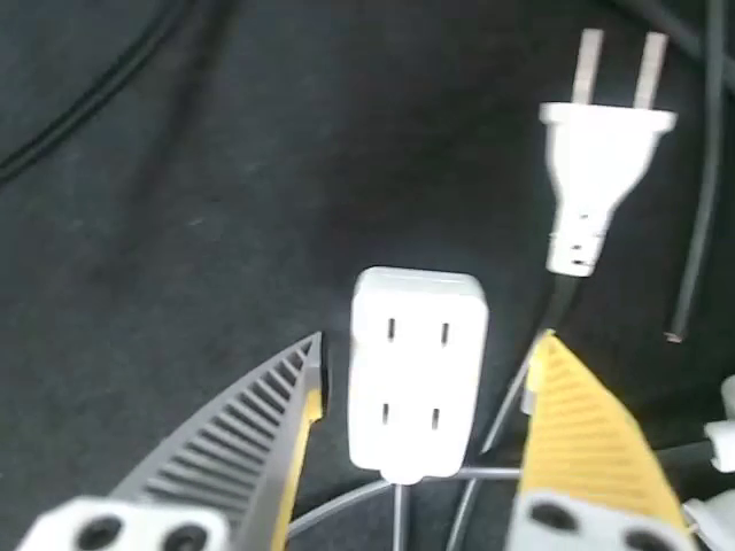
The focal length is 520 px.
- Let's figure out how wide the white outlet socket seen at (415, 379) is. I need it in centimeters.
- 3.0 cm
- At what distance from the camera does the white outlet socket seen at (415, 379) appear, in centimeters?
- 12.1 cm
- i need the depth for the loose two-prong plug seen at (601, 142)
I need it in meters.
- 0.112 m
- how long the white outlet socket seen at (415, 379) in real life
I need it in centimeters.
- 5.4 cm
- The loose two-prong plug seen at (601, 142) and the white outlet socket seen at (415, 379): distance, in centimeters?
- 6.6 cm
